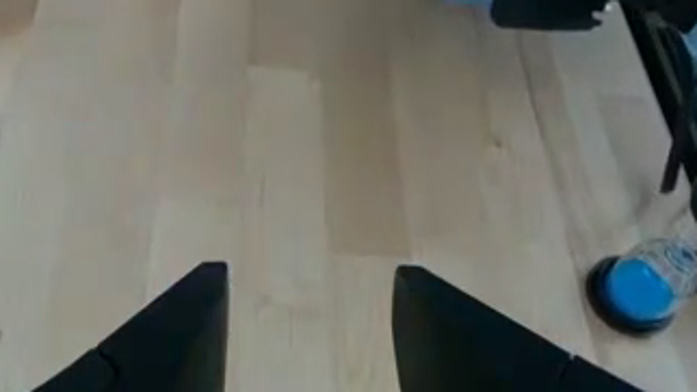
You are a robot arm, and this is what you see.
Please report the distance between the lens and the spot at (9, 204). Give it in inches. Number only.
13.9
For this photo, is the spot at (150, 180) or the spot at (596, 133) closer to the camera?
spot at (150, 180)
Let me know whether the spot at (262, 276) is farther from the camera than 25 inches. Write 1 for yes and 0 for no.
0
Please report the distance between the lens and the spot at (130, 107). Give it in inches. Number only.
15.9
